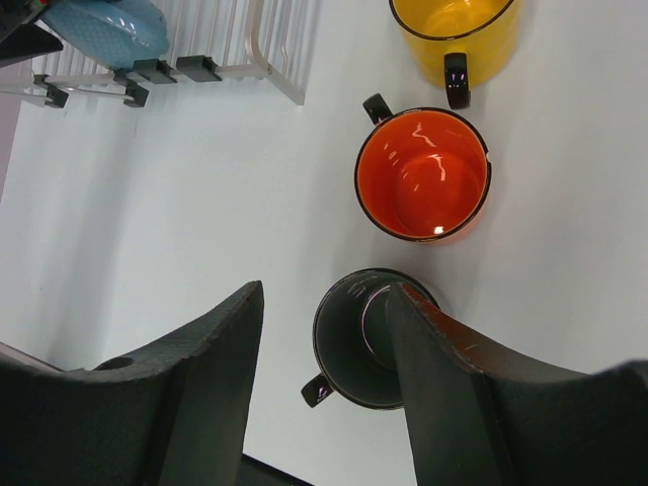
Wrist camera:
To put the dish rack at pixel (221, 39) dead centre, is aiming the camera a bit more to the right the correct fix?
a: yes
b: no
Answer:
b
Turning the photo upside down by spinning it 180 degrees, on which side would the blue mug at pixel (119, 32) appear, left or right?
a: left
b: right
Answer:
b
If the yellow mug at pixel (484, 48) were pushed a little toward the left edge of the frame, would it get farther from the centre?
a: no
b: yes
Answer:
a
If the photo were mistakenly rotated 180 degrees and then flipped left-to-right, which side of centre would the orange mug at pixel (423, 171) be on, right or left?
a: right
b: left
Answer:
a
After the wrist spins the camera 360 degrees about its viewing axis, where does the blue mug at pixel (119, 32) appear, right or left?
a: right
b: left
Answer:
b
